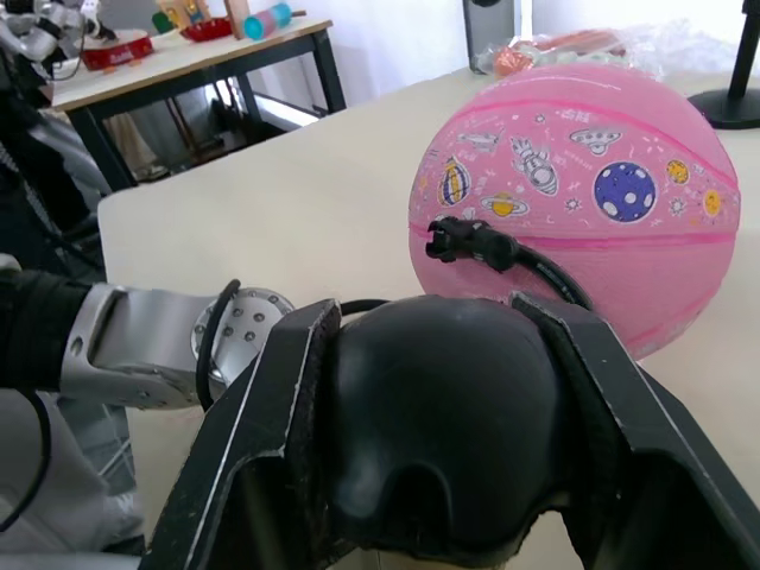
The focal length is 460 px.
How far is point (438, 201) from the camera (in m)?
0.238
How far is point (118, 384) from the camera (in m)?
0.238
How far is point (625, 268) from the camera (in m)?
0.202
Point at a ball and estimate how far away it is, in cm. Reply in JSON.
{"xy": [587, 160], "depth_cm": 20.1}
